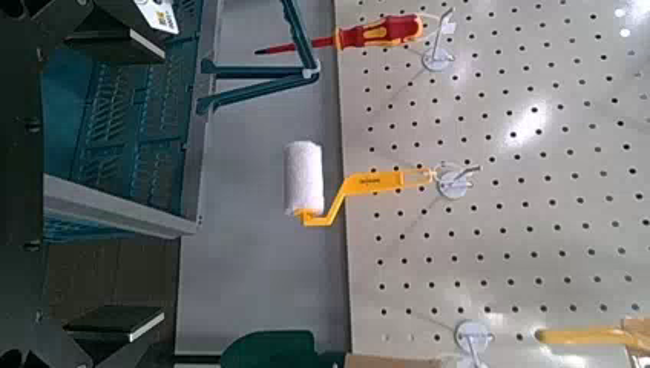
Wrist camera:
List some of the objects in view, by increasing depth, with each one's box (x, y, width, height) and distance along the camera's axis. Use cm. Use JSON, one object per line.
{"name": "green plastic object", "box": [196, 0, 124, 115], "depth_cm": 31.8}
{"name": "teal plastic crate", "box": [43, 0, 159, 242], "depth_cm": 33.8}
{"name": "yellow paint roller", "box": [285, 141, 152, 86], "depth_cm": 34.5}
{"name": "white pegboard hook", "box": [455, 320, 39, 48], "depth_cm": 36.5}
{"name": "red screwdriver", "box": [254, 14, 169, 41], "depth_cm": 37.3}
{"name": "white pegboard hook", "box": [437, 161, 44, 38], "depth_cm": 40.2}
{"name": "white pegboard", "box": [336, 0, 314, 366], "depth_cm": 40.4}
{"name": "white pegboard hook", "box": [422, 8, 33, 64], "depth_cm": 44.3}

